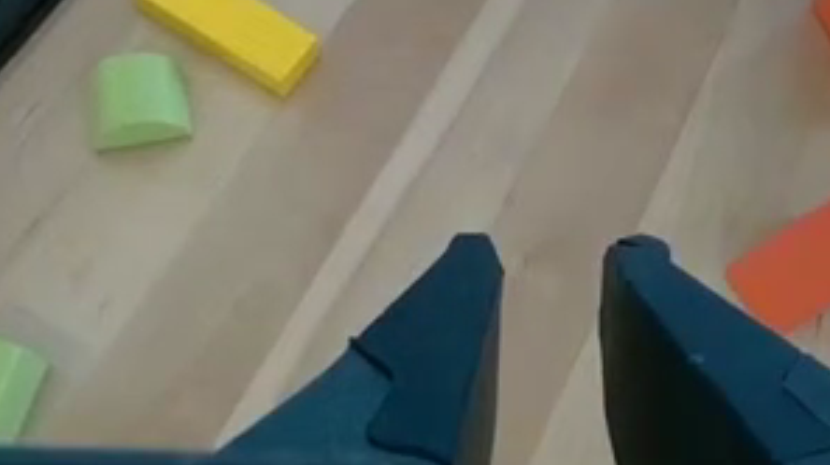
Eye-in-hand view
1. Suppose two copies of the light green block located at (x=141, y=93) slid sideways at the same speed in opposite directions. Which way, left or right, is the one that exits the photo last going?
Right
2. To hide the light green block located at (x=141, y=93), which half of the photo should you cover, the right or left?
Left
